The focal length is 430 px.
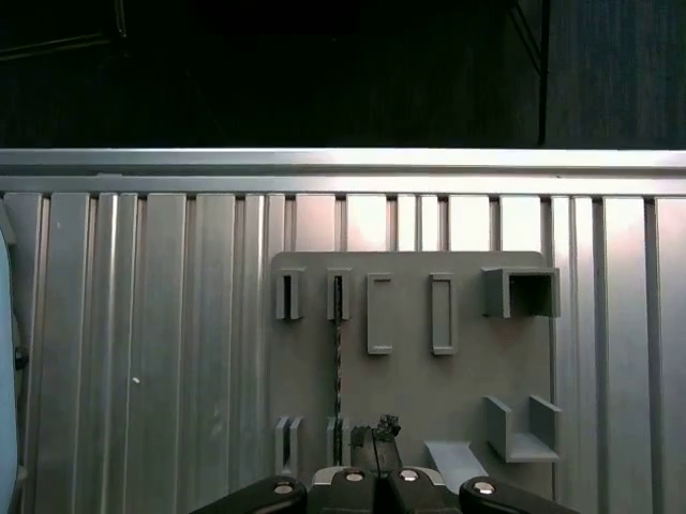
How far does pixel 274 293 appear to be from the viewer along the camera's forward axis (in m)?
0.323

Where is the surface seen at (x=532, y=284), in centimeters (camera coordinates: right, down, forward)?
(14.0, 1.6, 31.0)

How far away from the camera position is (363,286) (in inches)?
12.60

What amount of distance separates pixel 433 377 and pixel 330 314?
0.303 ft

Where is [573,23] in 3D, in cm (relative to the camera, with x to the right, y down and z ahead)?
(66.6, -68.8, 120.3)

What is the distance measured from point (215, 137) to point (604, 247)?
107.7 centimetres

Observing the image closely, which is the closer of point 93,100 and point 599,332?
point 599,332

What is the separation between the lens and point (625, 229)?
32.5 cm

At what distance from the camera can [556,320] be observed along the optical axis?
32.1cm

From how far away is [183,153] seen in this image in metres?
0.336

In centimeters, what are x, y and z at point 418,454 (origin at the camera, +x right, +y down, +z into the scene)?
(5.7, 14.3, 31.4)

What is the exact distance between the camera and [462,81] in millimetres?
1181

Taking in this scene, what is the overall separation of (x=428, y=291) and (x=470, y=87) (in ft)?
3.424

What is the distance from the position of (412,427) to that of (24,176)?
1.197 ft

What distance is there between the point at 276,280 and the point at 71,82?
127.5cm

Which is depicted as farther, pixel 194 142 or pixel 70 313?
pixel 194 142

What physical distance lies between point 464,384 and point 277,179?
8.36 inches

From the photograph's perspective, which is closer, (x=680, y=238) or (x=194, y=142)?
(x=680, y=238)

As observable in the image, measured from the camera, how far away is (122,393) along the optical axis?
1.075 feet

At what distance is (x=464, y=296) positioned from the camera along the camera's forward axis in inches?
12.56

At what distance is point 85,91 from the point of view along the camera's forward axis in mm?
1214
